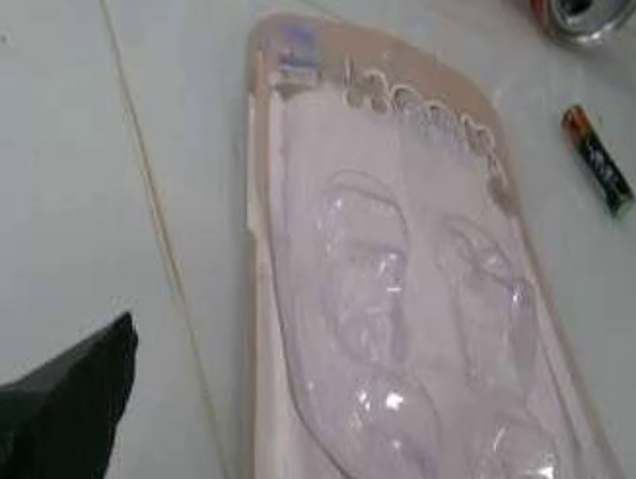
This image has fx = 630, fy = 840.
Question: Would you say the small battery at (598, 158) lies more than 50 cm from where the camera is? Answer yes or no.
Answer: No

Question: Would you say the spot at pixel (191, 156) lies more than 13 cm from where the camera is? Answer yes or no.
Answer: Yes

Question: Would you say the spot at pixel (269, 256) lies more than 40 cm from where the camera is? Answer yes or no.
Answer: No

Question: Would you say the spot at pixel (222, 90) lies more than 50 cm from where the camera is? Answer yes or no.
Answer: No

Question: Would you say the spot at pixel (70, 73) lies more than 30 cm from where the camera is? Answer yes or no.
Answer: No

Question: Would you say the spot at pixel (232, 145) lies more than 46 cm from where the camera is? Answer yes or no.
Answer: No

